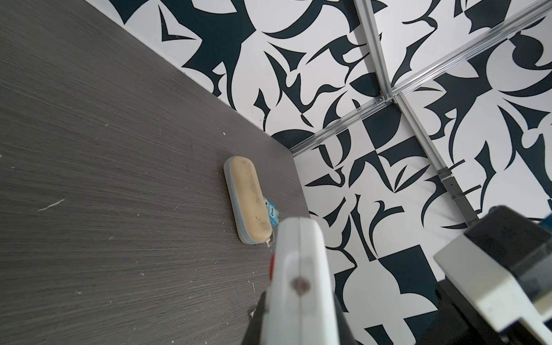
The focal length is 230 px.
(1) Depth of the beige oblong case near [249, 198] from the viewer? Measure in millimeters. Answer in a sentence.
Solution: The camera is separated from the beige oblong case near [249, 198] by 476 mm.
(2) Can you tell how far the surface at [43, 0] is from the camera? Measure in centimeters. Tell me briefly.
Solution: The surface at [43, 0] is at a depth of 34.3 cm.
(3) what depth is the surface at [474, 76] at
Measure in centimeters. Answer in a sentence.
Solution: The surface at [474, 76] lies at roughly 70.6 cm from the camera.
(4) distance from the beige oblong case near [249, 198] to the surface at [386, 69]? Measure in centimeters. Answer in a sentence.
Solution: The beige oblong case near [249, 198] and the surface at [386, 69] sit about 56.9 cm from each other.
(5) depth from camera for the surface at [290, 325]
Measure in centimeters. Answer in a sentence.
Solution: The camera is separated from the surface at [290, 325] by 6.2 cm.
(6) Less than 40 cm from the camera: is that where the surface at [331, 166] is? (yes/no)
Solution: No.
